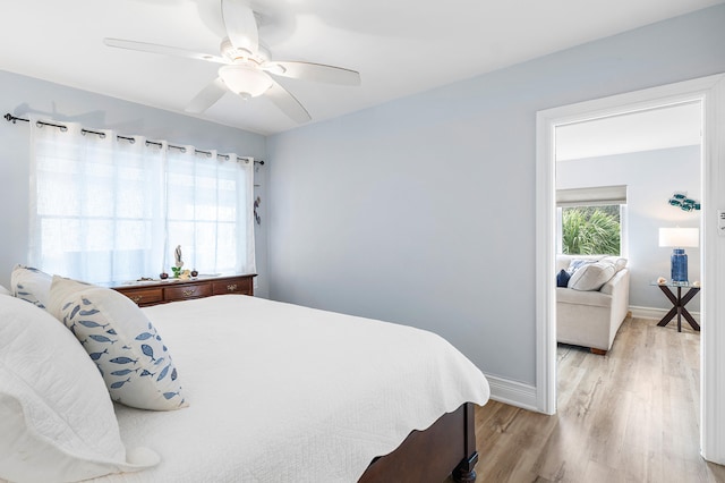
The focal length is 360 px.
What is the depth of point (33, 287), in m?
1.407
